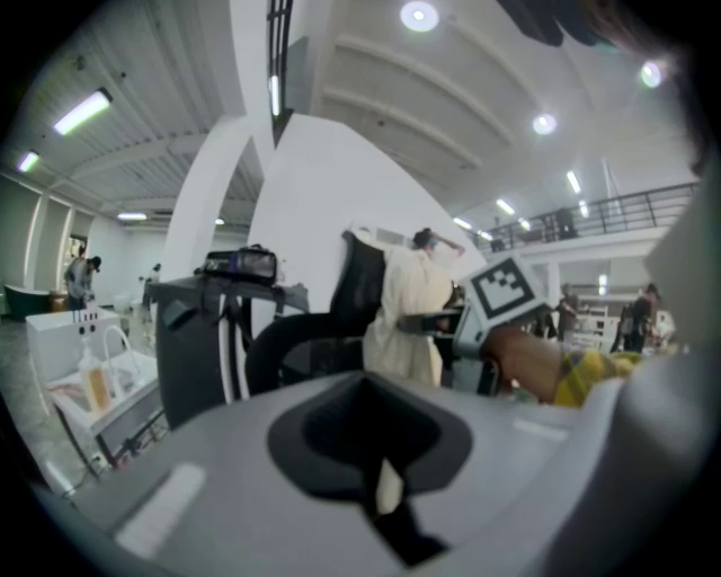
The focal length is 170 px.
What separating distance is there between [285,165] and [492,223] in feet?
22.346

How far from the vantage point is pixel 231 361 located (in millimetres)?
498

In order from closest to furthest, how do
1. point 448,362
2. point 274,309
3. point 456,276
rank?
point 448,362, point 274,309, point 456,276

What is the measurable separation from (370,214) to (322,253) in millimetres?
818

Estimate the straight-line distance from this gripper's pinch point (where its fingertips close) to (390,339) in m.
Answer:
0.140

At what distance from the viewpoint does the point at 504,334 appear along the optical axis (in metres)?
0.133

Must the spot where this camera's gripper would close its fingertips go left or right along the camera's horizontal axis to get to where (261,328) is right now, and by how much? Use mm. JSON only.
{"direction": "left", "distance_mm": 364}

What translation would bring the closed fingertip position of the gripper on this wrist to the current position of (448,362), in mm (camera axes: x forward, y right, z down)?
(99, 114, 48)

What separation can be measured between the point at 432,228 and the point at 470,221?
14.844ft

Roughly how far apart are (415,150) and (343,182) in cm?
433.6

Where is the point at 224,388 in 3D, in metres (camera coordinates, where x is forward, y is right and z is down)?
(0.473, -0.502, 0.367)

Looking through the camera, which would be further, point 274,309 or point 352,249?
point 274,309

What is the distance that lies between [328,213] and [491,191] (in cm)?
595.8

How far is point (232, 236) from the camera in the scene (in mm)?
3251

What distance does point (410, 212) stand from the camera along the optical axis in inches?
91.80

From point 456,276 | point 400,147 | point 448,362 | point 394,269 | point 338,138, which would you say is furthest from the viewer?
point 400,147

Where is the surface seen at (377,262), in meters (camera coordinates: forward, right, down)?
(0.291, 0.030, -0.047)

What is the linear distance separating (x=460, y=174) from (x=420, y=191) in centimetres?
431.3

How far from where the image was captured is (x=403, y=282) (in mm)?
279

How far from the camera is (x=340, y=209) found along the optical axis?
199.3 centimetres

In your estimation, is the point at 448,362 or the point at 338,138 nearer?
the point at 448,362

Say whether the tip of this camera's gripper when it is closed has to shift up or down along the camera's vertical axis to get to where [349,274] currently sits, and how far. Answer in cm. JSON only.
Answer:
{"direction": "up", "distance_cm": 7.2}

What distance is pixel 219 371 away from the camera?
0.472 m

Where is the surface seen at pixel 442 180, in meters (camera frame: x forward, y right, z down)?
(5.239, 2.964, -3.951)

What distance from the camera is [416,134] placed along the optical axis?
3816 millimetres

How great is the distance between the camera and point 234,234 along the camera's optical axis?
327.2 centimetres

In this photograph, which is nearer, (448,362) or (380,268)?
(448,362)
